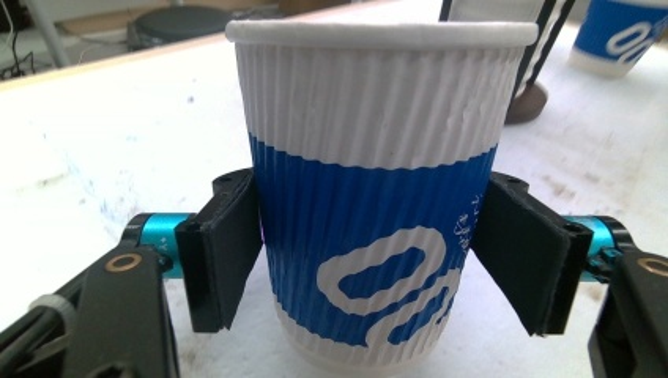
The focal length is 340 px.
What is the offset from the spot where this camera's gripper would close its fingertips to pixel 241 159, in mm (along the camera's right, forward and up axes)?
(-66, 95, 25)

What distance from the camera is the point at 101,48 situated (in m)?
1.829

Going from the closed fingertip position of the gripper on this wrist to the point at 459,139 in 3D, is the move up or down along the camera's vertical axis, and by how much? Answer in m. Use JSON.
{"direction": "up", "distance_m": 0.017}

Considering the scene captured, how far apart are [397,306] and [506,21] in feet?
0.744

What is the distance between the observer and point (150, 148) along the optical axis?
0.211 m

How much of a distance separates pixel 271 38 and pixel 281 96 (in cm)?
1.1

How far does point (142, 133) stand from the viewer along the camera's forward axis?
0.223m

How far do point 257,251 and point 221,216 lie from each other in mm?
24

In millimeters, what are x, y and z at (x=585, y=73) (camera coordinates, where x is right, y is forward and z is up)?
(263, 355, 121)

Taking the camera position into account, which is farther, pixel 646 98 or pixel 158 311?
pixel 646 98

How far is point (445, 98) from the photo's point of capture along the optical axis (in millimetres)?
61

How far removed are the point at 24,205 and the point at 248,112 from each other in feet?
0.541

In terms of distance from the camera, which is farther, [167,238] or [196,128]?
[196,128]

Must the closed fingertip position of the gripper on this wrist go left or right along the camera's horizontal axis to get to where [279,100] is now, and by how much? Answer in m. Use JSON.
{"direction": "left", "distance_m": 0.020}

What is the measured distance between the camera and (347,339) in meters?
0.086

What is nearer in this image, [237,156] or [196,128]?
[237,156]

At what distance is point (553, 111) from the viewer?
0.285 metres

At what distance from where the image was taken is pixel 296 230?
3.12 inches

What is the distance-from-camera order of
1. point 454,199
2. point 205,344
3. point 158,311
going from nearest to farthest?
point 158,311
point 454,199
point 205,344

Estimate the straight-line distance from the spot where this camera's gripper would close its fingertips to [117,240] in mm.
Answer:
120

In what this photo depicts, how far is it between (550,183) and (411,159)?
18.9cm

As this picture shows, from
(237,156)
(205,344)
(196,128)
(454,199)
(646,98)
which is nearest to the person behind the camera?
(454,199)

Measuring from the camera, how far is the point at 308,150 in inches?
2.68

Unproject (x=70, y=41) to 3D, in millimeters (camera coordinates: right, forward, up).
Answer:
(-1435, 1841, 800)

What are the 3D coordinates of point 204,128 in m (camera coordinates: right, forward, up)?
(-0.088, 0.232, 0.041)

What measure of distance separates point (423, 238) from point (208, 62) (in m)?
0.302

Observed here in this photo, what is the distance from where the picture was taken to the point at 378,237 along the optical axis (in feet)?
0.238
